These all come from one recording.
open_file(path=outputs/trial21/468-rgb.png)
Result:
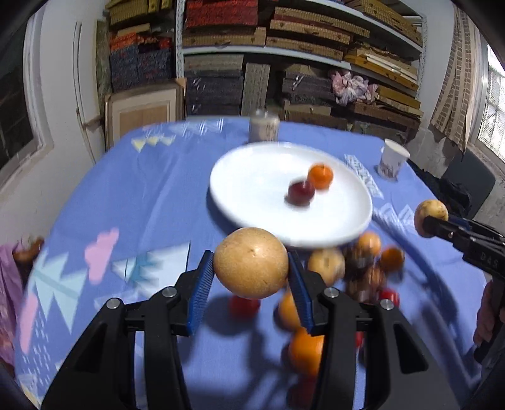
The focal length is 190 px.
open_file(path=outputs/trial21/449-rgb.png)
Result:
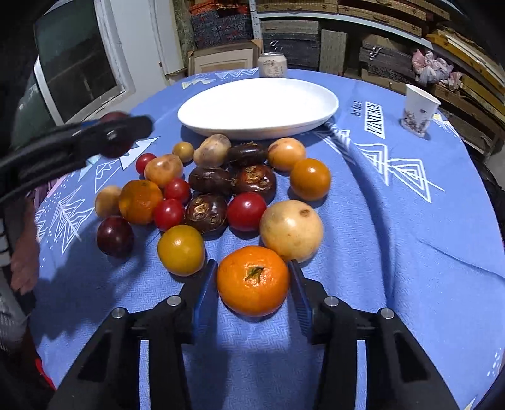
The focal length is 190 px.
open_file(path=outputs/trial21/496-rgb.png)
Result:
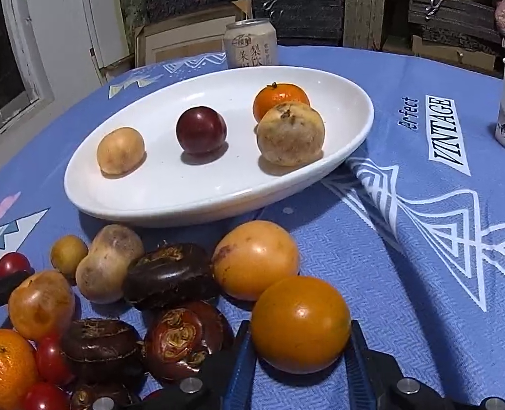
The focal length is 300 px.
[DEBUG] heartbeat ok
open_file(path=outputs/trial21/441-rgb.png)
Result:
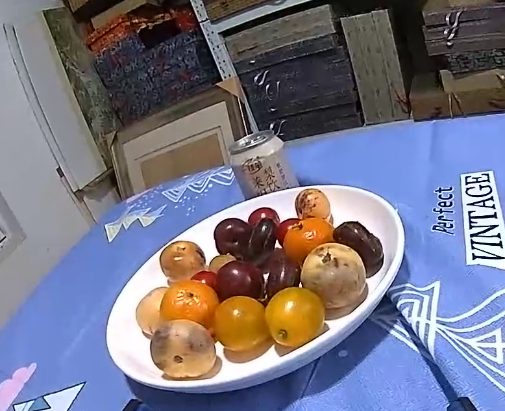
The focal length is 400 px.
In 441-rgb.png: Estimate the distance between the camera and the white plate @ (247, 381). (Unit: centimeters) 21.1 centimeters
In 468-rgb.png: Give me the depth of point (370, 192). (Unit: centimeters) 33.3 centimeters
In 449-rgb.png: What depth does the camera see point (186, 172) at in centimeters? 21.8 centimeters
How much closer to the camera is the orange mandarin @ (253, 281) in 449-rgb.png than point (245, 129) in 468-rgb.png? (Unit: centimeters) 38.4 centimeters
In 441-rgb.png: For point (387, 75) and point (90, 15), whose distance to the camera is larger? point (90, 15)
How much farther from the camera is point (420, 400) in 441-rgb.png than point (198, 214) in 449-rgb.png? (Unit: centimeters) 3.0 centimeters
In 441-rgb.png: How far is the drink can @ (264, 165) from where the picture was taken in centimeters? 43.0 centimeters
